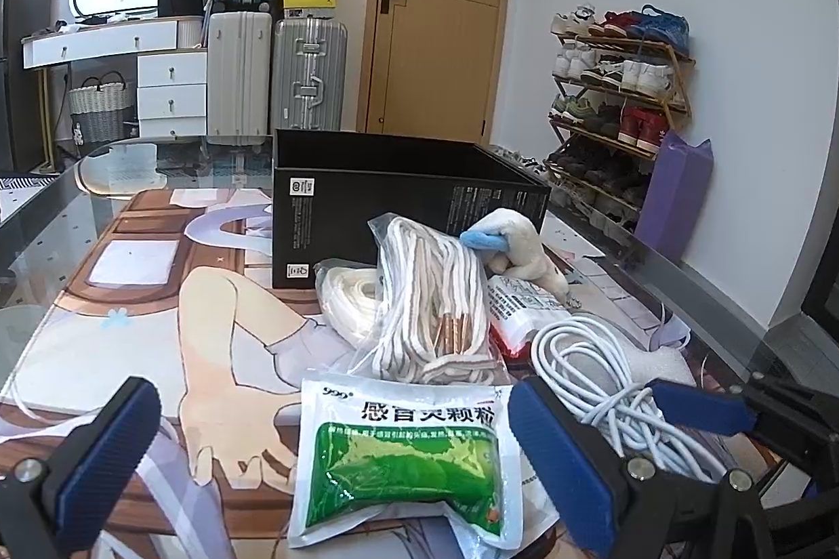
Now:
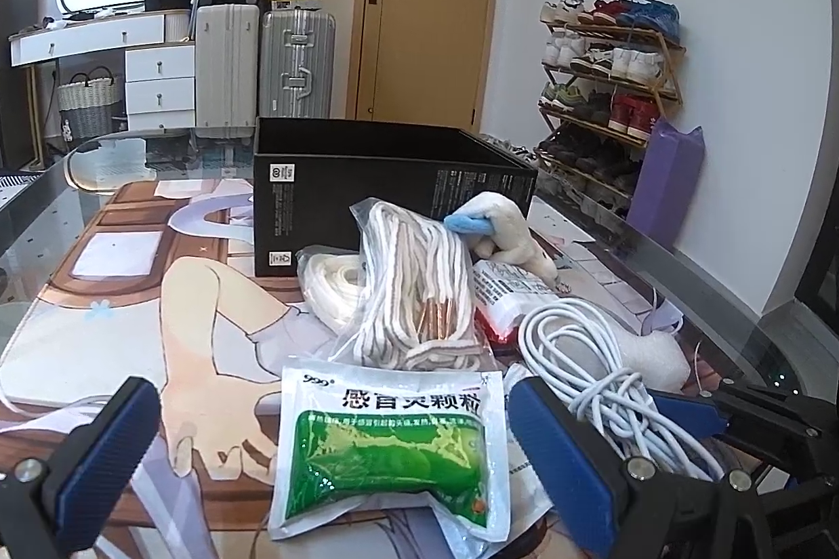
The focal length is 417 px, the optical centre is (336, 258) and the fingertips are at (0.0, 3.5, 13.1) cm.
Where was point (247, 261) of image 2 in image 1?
[264, 273]
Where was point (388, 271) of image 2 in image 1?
[406, 287]
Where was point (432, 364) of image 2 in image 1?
[448, 377]
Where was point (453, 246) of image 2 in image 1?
[469, 262]
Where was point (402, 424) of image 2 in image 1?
[420, 436]
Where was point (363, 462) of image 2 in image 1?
[381, 472]
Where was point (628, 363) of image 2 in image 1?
[637, 378]
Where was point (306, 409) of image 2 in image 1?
[326, 421]
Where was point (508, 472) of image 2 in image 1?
[521, 483]
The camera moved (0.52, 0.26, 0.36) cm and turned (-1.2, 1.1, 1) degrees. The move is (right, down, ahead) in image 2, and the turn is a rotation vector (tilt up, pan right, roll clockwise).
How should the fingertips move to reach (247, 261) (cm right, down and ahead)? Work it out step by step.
Same point in image 1: (264, 273)
Lens distortion: small
Without the rotation = (264, 273) rotated by (1.2, -1.1, -1) degrees = (256, 266)
Shift in x = 256 - 247 = 9 px, too small to triangulate
Estimated depth ≈ 25.9 cm
Right of the camera = (x - centre x) * depth / focal length = (247 - 336) * 25.9 / 417 = -5.5 cm
Down from the camera = (y - centre y) * depth / focal length = (261 - 258) * 25.9 / 417 = 0.2 cm
From the fingertips = (right, down, depth) - fingertips = (-5.5, 0.2, 25.9) - (0.0, 3.5, 13.1) = (-5.5, -3.3, 12.8) cm
Between the fingers? no
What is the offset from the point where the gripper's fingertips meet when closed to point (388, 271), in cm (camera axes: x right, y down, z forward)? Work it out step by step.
Same point in image 1: (406, 287)
Lens distortion: too large to triangulate
Estimated depth ≈ 17.8 cm
Right of the camera = (x - centre x) * depth / focal length = (388 - 336) * 17.8 / 417 = 2.2 cm
Down from the camera = (y - centre y) * depth / focal length = (271 - 258) * 17.8 / 417 = 0.6 cm
From the fingertips = (right, down, depth) - fingertips = (2.2, 0.6, 17.8) - (0.0, 3.5, 13.1) = (2.2, -2.9, 4.7) cm
Between the fingers? no
